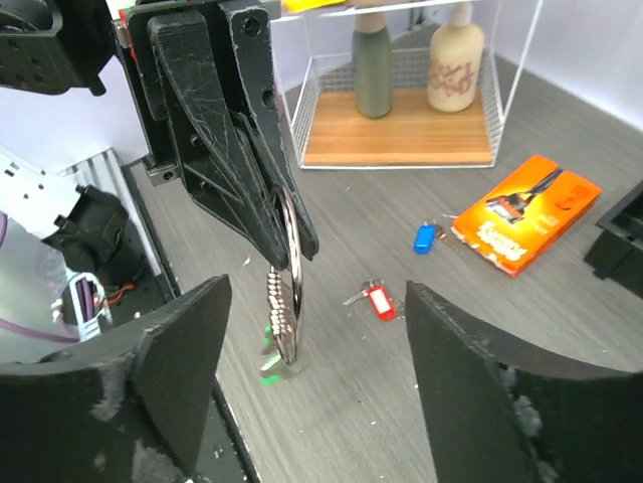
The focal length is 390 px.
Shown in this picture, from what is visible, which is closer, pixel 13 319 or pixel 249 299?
pixel 249 299

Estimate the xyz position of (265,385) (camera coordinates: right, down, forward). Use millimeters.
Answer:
(-66, 166, 450)

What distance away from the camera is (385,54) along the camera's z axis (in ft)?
1.923

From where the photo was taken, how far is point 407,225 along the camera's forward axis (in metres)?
0.547

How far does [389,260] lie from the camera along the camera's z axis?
0.521 m

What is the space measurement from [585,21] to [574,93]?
0.108 metres

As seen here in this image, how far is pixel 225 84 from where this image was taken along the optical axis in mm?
187

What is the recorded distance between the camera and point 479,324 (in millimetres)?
99

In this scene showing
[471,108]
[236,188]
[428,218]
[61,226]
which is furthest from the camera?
[471,108]

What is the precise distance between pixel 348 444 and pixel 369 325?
0.433 feet

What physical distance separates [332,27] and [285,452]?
754 mm

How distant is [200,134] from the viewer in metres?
0.179

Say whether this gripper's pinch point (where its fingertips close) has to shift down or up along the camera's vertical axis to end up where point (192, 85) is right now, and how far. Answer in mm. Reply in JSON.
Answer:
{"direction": "up", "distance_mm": 86}

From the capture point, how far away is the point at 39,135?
0.666 metres

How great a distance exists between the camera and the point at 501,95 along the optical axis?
677 millimetres

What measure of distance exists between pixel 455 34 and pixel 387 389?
493 millimetres

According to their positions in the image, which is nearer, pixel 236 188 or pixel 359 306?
pixel 236 188

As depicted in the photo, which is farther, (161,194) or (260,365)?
(161,194)

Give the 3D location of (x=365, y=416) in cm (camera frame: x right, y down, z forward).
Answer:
(4.5, 18.6, 41.6)

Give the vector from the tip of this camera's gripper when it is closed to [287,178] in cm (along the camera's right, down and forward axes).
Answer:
(-1.5, -4.9, 4.8)

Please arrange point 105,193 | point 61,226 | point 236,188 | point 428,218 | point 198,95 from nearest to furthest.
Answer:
point 198,95 < point 236,188 < point 61,226 < point 105,193 < point 428,218

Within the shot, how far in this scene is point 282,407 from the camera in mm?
434

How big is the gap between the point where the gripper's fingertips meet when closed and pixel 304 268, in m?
0.385

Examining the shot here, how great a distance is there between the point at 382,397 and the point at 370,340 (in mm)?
66

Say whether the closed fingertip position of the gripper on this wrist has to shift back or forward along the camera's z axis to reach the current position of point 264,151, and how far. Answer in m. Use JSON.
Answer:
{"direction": "forward", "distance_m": 0.044}

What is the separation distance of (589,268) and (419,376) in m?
0.452

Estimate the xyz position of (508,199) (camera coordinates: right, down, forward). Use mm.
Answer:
(248, -55, 523)
